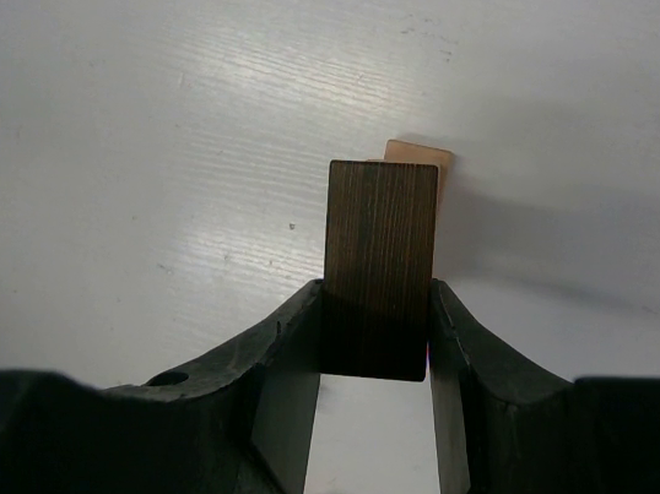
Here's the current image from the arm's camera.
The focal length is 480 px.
Using a camera frame where z increases straight out from the lens, is the z value of the dark brown block located at (382, 265) smaller than that of the light tan block located at (416, 152)? yes
Starting a slow upward pan at the bottom of the picture, which would a viewer see before the other: the light tan block located at (416, 152) or the dark brown block located at (382, 265)? the dark brown block
Starting a slow upward pan at the bottom of the picture, which would a viewer see before the other: the light tan block located at (416, 152) or the dark brown block located at (382, 265)? the dark brown block
